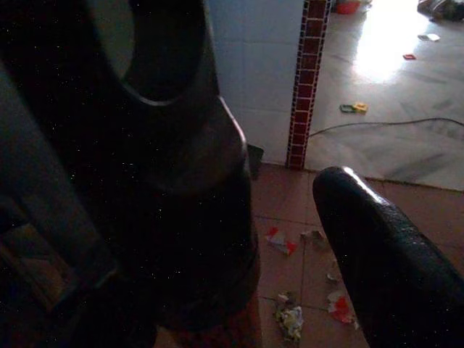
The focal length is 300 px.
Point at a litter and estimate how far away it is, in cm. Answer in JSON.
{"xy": [276, 237], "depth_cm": 93.9}
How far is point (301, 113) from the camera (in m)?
1.027
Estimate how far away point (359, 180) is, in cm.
8.9
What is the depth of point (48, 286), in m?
0.677
